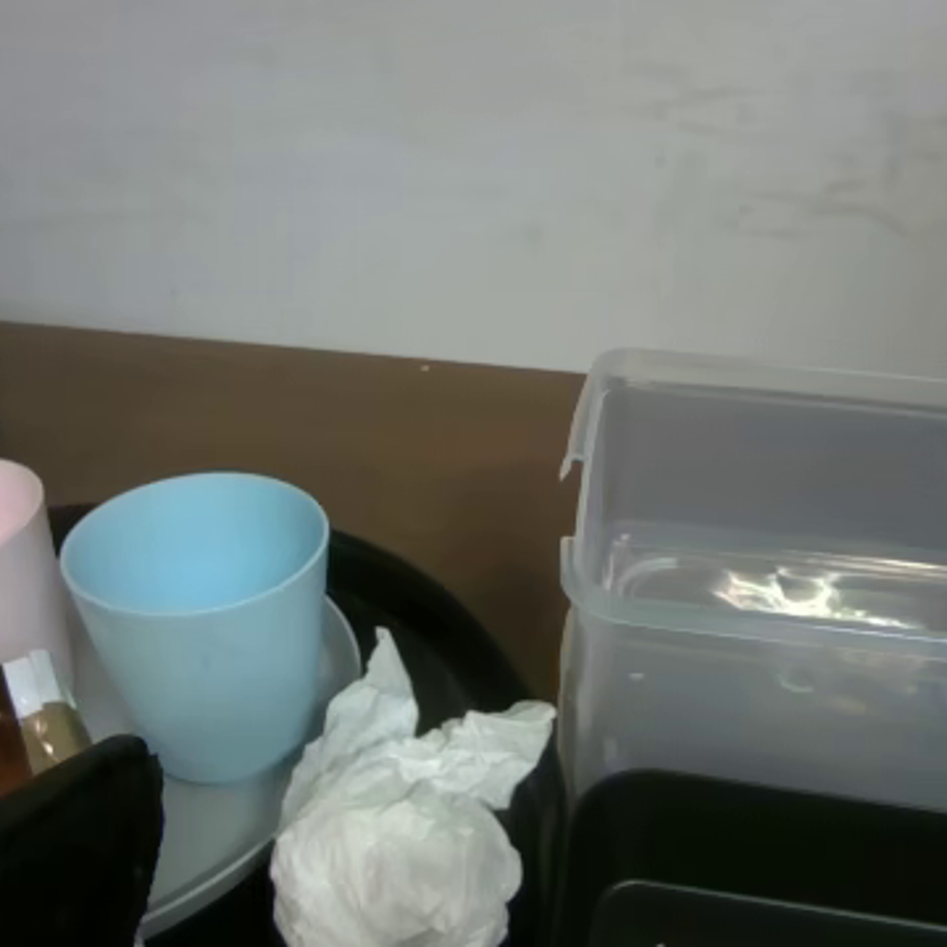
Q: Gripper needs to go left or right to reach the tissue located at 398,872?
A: left
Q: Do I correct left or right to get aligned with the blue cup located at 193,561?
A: left
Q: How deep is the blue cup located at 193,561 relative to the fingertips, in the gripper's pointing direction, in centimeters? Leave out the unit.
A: 18.0
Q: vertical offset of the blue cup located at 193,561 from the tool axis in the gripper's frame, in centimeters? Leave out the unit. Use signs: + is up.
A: -7.8
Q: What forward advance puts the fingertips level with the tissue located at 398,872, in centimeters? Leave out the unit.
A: 8.6
